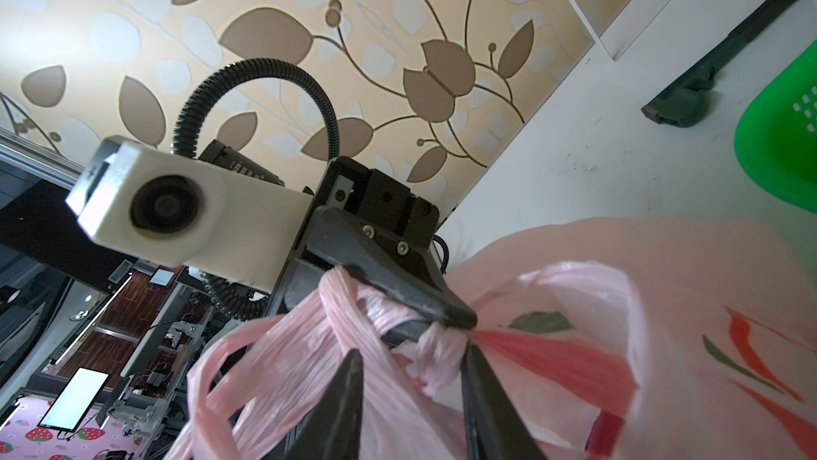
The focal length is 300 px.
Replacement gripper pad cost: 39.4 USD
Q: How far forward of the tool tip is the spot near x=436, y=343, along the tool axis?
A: 0.6 centimeters
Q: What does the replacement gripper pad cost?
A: The replacement gripper pad costs 39.4 USD.
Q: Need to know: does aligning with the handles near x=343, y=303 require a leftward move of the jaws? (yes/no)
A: Yes
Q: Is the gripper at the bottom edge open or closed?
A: The gripper at the bottom edge is partly open, with a gap between its two dark fingers.
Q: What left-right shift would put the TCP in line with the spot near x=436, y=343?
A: 0.9 centimeters to the right
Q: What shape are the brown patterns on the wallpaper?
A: Leaf-shaped, with pointed ends
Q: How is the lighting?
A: Bright and fairly even
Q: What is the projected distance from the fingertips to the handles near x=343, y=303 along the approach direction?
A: 2.2 centimeters
